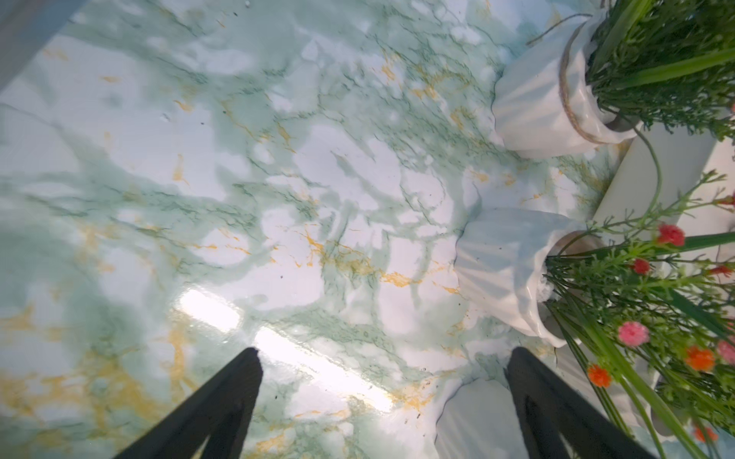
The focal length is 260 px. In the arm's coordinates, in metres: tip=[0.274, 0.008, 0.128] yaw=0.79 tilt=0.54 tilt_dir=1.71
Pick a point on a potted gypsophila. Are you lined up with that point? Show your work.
Potted gypsophila: pixel (644, 64)
Spot straight below the gripper: (328, 276)
Gap right in the image: about 0.161 m
Gap up in the image: about 0.129 m
Image right, in the arm's axes = (cos(yaw), sin(yaw)) = (cos(0.79), sin(0.79)) = (0.704, 0.710)
Image up, in the arm's axes = (-sin(yaw), cos(yaw)) = (-0.710, 0.704)
Move = gap right * image right + gap up * image up = 0.161 * (0.704, 0.710) + 0.129 * (-0.710, 0.704) = (0.022, 0.205) m
Goal = tip + move = (0.274, 0.008) + (0.022, 0.205) = (0.296, 0.213) m
Length of the move = sqrt(0.022^2 + 0.205^2) = 0.206 m
Lined up (within 0.02 m)? 0.206 >= 0.02, so no
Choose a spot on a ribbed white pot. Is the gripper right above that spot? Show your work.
Ribbed white pot: pixel (534, 128)
Spot straight below the gripper: (328, 276)
Gap right in the image: about 0.160 m
Gap up in the image: about 0.112 m
Image right, in the arm's axes = (cos(yaw), sin(yaw)) = (cos(0.79), sin(0.79)) = (0.704, 0.710)
Image up, in the arm's axes = (-sin(yaw), cos(yaw)) = (-0.710, 0.704)
Move = gap right * image right + gap up * image up = 0.160 * (0.704, 0.710) + 0.112 * (-0.710, 0.704) = (0.033, 0.192) m
Goal = tip + move = (0.274, 0.008) + (0.033, 0.192) = (0.307, 0.200) m
Length of the move = sqrt(0.033^2 + 0.192^2) = 0.195 m
Lined up (within 0.02 m)? 0.195 >= 0.02, so no
